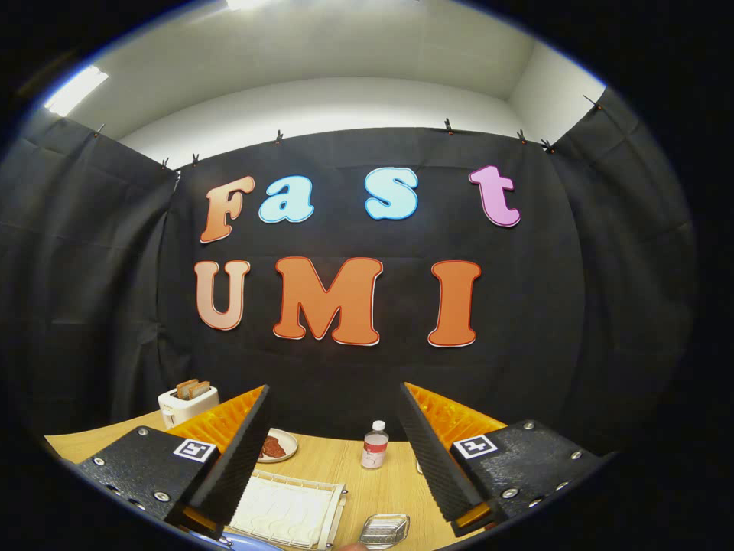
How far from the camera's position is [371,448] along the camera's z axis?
0.438 metres

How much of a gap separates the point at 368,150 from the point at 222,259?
0.725 metres

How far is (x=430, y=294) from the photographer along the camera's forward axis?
2.344 feet

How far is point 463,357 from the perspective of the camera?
66.9 cm

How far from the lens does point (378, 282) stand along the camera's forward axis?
73.6 centimetres

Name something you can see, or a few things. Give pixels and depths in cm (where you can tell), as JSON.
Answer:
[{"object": "wooden table", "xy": [326, 459], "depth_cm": 48.2}, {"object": "white cap", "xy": [378, 425], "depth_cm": 46.0}, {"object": "plate", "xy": [246, 542]}, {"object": "white toaster", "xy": [186, 403], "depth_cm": 44.1}, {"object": "white ridged dish rack", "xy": [288, 509]}, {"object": "small shiny metal basket", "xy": [384, 529]}]

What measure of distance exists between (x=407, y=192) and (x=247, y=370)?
87.8cm

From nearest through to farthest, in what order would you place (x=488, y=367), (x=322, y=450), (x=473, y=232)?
(x=322, y=450)
(x=488, y=367)
(x=473, y=232)

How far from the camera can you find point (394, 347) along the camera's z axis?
696mm

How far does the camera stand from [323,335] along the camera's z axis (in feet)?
2.368

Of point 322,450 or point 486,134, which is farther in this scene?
point 486,134

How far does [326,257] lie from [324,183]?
31.8cm

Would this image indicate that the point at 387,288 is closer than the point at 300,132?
Yes

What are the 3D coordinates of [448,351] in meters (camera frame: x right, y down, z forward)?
(0.244, 0.250, 0.677)

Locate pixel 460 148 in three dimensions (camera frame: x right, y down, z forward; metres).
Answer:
(0.378, -0.556, 0.804)

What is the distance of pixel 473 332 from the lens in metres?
0.679

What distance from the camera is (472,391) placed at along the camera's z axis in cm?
64.4

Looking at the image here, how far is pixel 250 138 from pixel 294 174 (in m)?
0.628
